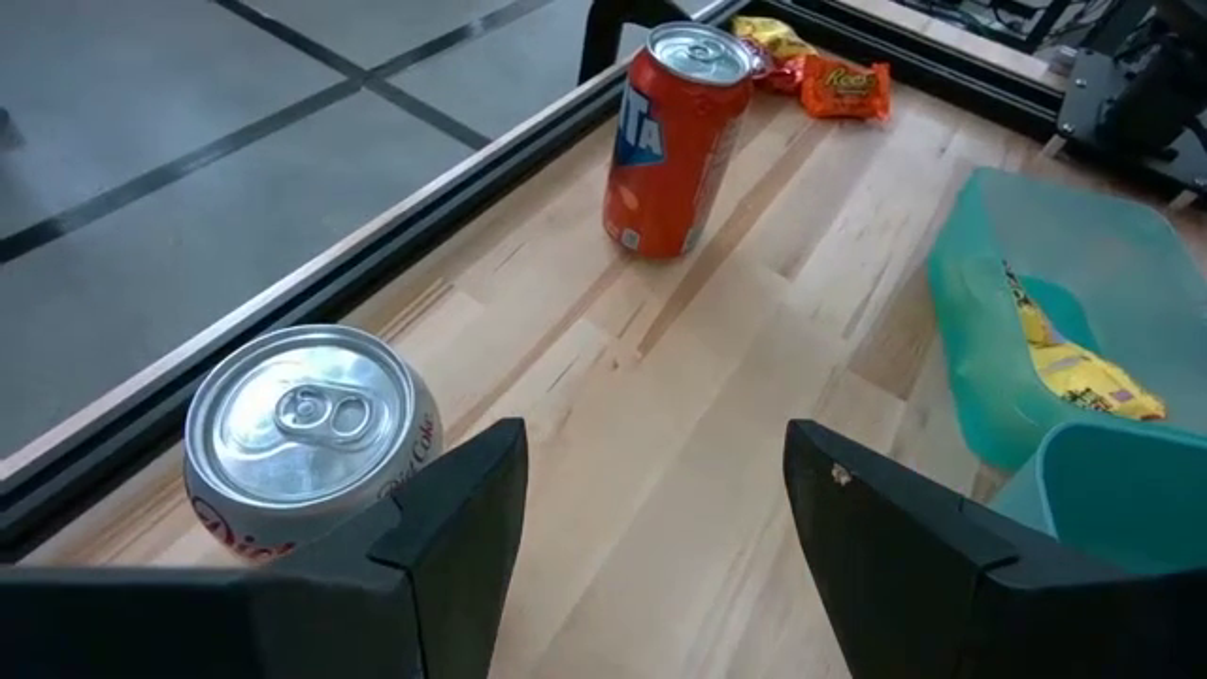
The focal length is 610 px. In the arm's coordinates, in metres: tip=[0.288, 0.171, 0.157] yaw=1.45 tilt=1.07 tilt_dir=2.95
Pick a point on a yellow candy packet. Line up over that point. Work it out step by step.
Yellow candy packet: pixel (1083, 378)
Spot straight below the gripper: (583, 676)
Gap right in the image ≈ 0.276 m
Gap up in the image ≈ 0.151 m
Image right, in the arm's axes = (cos(yaw), sin(yaw)) = (cos(1.45), sin(1.45)) = (0.121, 0.993)
Image up, in the arm's axes = (-sin(yaw), cos(yaw)) = (-0.993, 0.121)
Move = gap right · image right + gap up · image up = 0.276 · (0.121, 0.993) + 0.151 · (-0.993, 0.121) = (-0.117, 0.292) m
Target = tip + move = (0.288, 0.171) + (-0.117, 0.292) = (0.171, 0.463) m
Length of the move = √((-0.117)² + 0.292²) = 0.315 m
Lined up already (within 0.02 m)? 0.315 ≥ 0.02, so no
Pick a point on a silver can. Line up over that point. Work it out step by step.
Silver can: pixel (312, 425)
Spot straight below the gripper: (583, 676)
Gap right in the image ≈ -0.080 m
Gap up in the image ≈ 0.027 m
Image right, in the arm's axes = (cos(yaw), sin(yaw)) = (cos(1.45), sin(1.45)) = (0.121, 0.993)
Image up, in the arm's axes = (-sin(yaw), cos(yaw)) = (-0.993, 0.121)
Move = gap right · image right + gap up · image up = -0.080 · (0.121, 0.993) + 0.027 · (-0.993, 0.121) = (-0.036, -0.076) m
Target = tip + move = (0.288, 0.171) + (-0.036, -0.076) = (0.252, 0.095) m
Length of the move = √((-0.036)² + (-0.076)²) = 0.084 m
Lined up already (within 0.02 m)? 0.084 ≥ 0.02, so no
